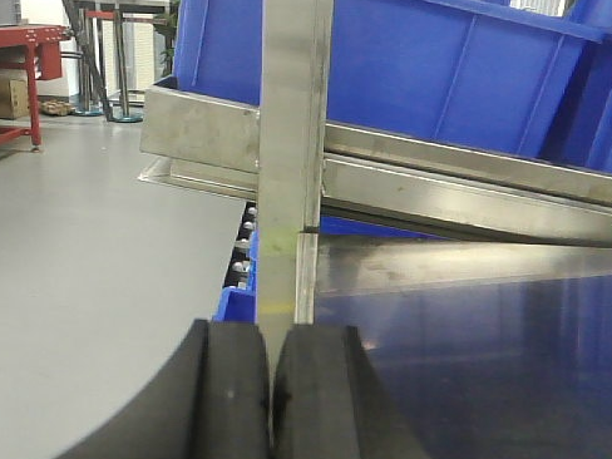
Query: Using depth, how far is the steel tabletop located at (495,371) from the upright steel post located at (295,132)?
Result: 296 millimeters
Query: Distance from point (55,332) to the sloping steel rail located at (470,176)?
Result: 1568 millimeters
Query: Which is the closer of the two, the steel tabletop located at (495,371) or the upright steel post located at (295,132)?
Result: the steel tabletop
